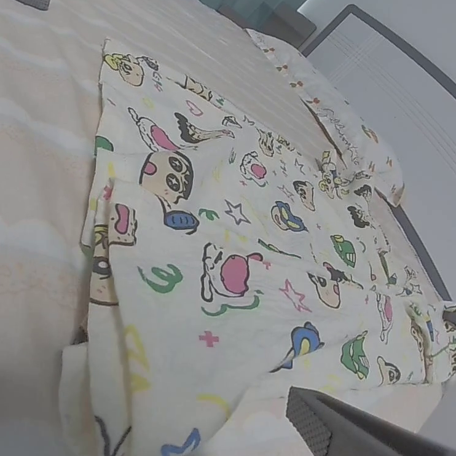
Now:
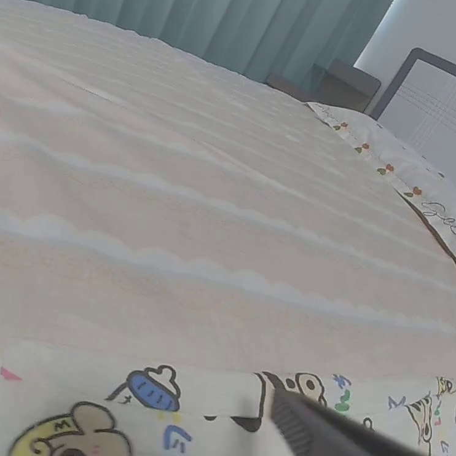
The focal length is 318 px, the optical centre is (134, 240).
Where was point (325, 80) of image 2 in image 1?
[270, 18]
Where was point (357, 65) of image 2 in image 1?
[300, 10]
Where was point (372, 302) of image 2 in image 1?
[249, 108]
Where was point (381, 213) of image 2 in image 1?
[278, 98]
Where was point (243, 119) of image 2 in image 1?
[189, 22]
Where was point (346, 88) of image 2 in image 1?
[286, 27]
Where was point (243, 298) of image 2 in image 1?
[179, 70]
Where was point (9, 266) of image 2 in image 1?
[92, 28]
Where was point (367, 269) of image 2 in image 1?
[252, 101]
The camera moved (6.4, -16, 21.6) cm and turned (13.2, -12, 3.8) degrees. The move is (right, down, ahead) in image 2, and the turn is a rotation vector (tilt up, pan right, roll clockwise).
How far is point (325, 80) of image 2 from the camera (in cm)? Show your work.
In image 1: (270, 18)
Lens distortion: too large to triangulate
Estimated depth ≈ 126.1 cm
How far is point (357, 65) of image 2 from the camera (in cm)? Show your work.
In image 1: (300, 10)
Lens distortion: too large to triangulate
Estimated depth ≈ 119.1 cm
